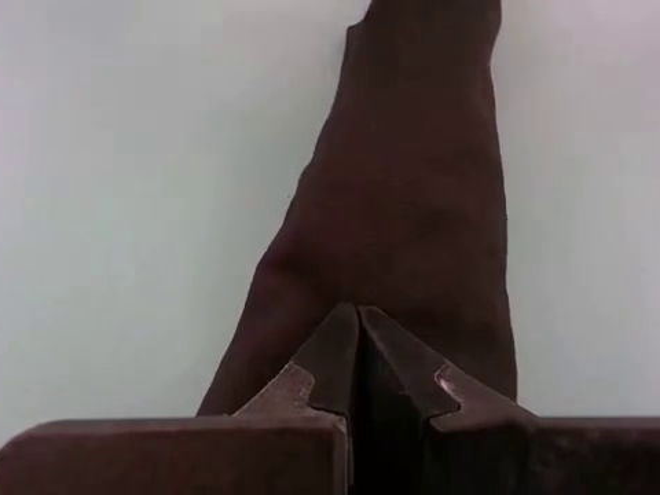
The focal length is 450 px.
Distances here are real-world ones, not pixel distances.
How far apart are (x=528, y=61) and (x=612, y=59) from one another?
37mm

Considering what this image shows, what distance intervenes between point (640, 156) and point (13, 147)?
9.96 inches

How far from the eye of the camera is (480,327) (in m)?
0.126

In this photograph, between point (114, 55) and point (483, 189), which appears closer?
point (483, 189)

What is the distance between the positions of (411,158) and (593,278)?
75mm

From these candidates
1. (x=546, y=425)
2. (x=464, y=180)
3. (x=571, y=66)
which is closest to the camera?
(x=546, y=425)

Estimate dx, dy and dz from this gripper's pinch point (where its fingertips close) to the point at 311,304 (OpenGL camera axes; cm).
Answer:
(-1.2, 0.4, -1.5)

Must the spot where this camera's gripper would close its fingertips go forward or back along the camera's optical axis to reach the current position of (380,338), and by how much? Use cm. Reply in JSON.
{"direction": "back", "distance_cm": 2.3}

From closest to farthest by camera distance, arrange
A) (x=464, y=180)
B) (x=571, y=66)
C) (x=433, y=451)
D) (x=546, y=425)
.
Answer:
(x=546, y=425)
(x=433, y=451)
(x=464, y=180)
(x=571, y=66)

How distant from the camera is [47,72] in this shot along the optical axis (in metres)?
0.202

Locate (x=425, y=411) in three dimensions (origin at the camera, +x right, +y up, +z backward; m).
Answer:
(0.013, -0.022, -0.061)

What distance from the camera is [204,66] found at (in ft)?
0.680

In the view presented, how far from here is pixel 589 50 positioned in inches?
8.21

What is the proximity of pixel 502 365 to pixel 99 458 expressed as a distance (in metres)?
0.112

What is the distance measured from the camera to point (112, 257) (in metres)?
0.155

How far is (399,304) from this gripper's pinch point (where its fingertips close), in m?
0.020

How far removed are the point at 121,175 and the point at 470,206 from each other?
13.2 centimetres

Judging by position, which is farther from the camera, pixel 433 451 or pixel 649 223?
pixel 649 223

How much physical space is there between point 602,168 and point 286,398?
0.167m

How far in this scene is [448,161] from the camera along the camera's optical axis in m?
0.147

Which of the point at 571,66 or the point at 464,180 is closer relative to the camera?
the point at 464,180

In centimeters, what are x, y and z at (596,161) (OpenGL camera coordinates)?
(10.4, 3.4, -17.7)

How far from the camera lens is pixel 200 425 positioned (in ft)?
0.116

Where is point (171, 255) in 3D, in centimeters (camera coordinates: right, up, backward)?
(-5.6, -0.3, -15.5)

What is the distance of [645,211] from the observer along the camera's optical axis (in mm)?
166

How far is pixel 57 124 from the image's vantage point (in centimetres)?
18.5

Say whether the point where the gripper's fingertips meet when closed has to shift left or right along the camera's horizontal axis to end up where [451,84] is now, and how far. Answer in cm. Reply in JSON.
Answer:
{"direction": "right", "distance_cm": 3.7}
